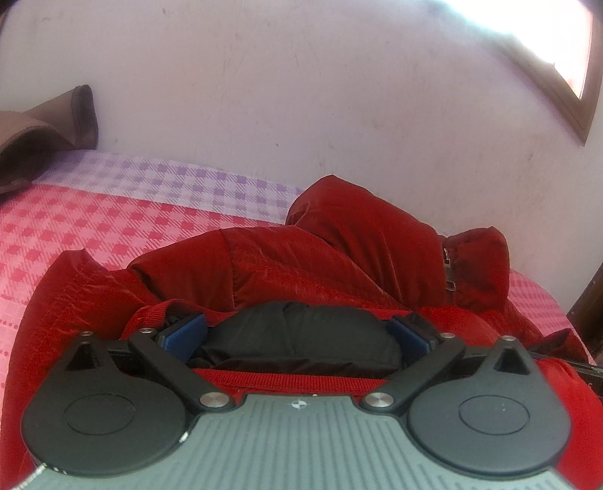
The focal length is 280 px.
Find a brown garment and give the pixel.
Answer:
(41,132)

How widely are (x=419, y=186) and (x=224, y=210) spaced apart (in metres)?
0.28

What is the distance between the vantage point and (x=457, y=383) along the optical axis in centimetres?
6.2

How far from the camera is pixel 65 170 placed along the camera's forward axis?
261 millimetres

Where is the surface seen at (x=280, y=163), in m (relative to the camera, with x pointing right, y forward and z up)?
(-0.025, 0.369, 0.122)

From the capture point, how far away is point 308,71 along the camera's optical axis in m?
0.31

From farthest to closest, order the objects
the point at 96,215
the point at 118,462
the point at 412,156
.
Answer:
the point at 412,156 > the point at 96,215 > the point at 118,462

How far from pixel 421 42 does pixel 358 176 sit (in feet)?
0.72

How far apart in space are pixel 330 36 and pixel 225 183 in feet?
0.79

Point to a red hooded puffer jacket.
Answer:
(301, 259)

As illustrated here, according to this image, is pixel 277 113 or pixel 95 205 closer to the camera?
pixel 95 205

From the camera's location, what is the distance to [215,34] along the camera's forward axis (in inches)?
10.82

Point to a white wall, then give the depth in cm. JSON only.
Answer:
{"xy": [301, 94], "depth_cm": 32.2}

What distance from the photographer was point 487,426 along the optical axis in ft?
0.14

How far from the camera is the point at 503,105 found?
0.30 metres

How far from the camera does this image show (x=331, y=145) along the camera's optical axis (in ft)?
1.17

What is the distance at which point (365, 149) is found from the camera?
1.171 ft

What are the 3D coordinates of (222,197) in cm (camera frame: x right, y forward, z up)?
(-9.0, 32.3, 6.7)

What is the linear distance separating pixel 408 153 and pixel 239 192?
0.775 feet

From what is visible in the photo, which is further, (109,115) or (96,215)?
(109,115)
